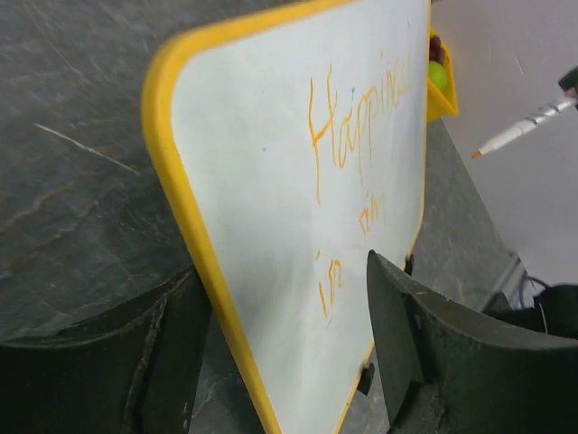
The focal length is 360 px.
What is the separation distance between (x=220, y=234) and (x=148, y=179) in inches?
6.86

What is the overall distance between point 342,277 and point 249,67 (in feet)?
0.489

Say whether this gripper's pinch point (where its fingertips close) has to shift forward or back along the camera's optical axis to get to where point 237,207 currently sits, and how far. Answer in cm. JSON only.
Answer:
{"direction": "back", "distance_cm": 2.7}

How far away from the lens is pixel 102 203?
0.236 m

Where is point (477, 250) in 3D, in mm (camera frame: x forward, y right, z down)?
(638, 331, 60)

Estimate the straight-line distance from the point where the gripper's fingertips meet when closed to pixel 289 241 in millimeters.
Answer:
14

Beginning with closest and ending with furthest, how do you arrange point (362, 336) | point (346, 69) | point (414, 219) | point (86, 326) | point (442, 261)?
point (86, 326), point (346, 69), point (362, 336), point (414, 219), point (442, 261)

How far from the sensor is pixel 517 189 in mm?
726

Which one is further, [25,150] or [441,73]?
[441,73]

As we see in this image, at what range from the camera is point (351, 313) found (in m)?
0.255

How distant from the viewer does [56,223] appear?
21.4cm

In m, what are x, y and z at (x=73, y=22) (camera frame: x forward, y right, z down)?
(0.270, -0.170, -0.151)

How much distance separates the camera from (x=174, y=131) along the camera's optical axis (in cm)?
9.4

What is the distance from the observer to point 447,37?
0.755m

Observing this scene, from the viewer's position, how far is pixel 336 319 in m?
0.230

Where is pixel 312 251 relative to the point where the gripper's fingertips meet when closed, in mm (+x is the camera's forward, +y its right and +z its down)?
(33, 11, -2)

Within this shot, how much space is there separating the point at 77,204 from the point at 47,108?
7.1 cm

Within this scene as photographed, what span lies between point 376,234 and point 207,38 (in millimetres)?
213

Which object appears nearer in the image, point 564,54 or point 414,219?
point 414,219

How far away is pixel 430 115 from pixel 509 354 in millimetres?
687

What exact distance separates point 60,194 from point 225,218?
163 mm

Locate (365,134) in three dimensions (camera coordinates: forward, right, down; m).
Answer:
(0.227, 0.045, -0.054)

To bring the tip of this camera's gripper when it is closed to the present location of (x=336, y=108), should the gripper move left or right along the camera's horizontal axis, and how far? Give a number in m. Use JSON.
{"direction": "right", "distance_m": 0.024}

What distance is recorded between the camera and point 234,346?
137mm

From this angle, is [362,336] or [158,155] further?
[362,336]

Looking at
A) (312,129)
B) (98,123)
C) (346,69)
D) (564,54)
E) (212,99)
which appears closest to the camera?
(212,99)

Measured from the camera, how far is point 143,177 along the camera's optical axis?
26.2cm
